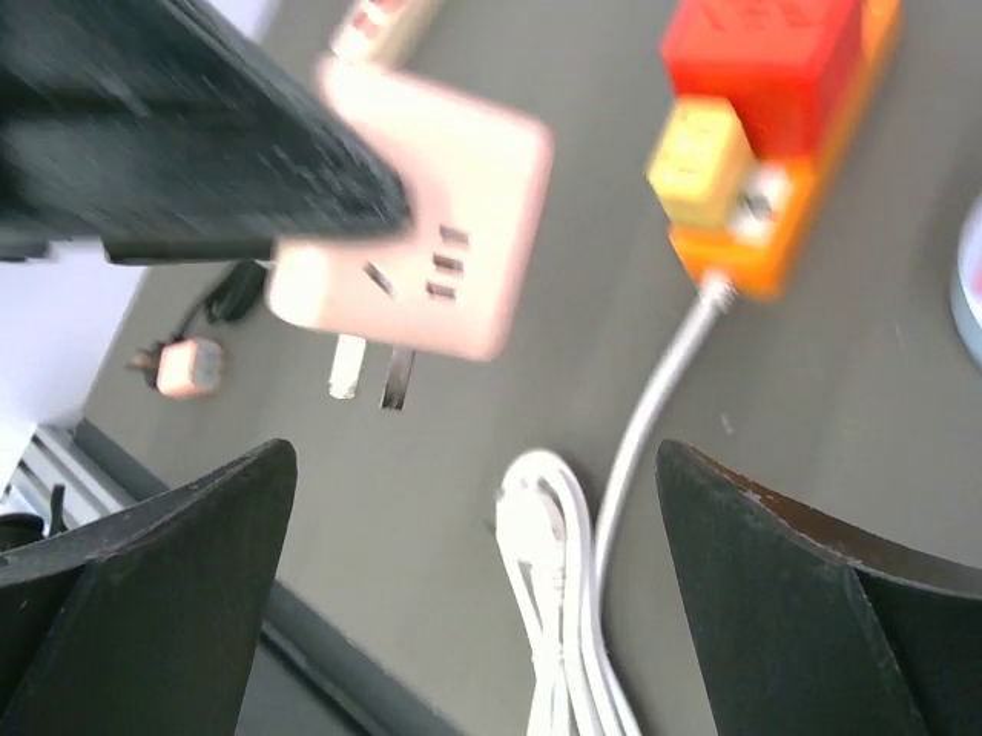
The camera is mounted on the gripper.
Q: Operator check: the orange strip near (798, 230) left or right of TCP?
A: right
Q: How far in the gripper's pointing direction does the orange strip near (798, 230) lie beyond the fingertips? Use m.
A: approximately 0.145 meters
